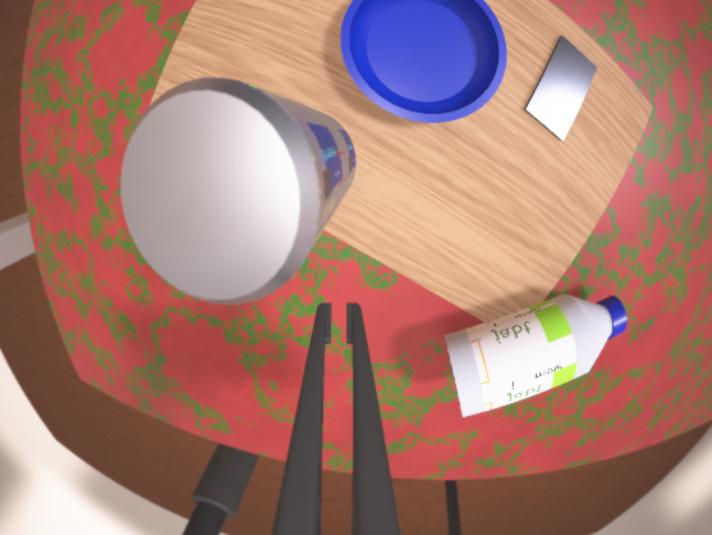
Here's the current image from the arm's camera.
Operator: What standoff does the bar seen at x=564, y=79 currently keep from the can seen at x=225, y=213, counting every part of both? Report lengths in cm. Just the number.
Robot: 11.2
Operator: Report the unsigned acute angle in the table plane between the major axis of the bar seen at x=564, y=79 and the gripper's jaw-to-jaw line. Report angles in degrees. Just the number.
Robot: 62
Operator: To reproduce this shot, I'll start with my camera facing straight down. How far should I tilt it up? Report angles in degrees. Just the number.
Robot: 24
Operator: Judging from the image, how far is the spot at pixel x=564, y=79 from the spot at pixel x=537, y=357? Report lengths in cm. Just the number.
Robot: 17.5
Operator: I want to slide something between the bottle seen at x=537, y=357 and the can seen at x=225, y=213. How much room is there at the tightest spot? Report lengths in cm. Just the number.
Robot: 11.2
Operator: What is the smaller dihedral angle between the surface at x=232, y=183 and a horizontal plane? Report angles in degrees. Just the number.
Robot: 0
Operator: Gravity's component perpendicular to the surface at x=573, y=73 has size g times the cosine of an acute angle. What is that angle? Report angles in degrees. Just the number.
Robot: 0
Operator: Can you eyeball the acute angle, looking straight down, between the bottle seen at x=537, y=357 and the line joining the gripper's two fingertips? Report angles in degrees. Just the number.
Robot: 21
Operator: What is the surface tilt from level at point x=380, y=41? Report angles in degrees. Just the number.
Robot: 0
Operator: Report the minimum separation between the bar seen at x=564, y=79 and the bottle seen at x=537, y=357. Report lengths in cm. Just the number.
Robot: 10.3
